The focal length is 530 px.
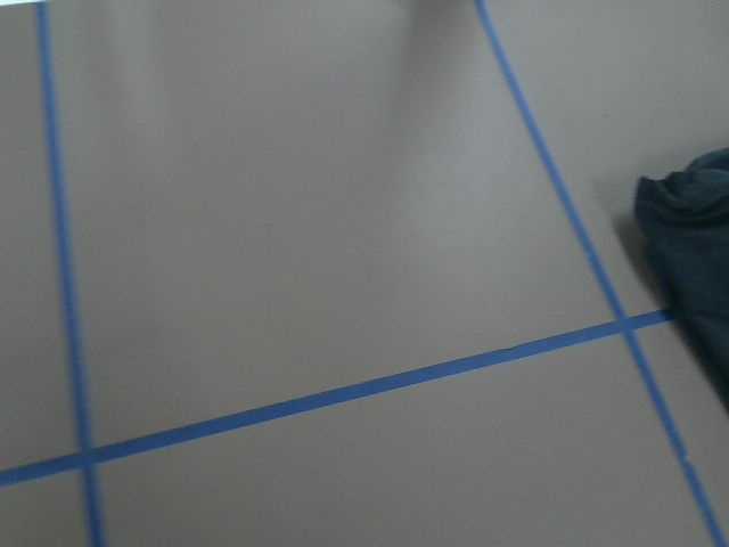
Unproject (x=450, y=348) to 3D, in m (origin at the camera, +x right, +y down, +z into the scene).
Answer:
(0.066, 0.056, 0.412)

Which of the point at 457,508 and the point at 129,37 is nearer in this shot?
the point at 457,508

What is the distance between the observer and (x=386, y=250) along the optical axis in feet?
1.43

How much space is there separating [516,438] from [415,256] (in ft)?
0.52

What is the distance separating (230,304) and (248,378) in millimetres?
60

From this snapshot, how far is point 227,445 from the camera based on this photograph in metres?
0.38

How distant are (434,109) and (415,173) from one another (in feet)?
0.23

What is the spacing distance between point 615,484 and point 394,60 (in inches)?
15.88

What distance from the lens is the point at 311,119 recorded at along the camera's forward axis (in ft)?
1.55

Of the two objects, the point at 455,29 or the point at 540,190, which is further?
the point at 455,29

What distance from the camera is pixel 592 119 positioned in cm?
49.0

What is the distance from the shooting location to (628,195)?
18.34 inches

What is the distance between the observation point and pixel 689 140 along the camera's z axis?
49.0cm

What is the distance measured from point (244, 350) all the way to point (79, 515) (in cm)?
15.5

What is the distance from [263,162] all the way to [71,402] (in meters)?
0.24

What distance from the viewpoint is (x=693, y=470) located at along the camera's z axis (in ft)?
1.28

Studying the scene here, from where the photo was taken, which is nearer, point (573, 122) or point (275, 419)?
point (275, 419)

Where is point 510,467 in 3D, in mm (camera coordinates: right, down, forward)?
(106, 139, 386)

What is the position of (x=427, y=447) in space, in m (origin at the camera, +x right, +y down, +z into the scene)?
(0.046, 0.125, 0.388)

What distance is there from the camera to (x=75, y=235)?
424mm

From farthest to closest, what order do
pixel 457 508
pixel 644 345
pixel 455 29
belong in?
1. pixel 455 29
2. pixel 644 345
3. pixel 457 508

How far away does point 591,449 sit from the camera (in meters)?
0.39

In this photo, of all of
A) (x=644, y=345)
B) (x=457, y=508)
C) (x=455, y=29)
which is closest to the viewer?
(x=457, y=508)
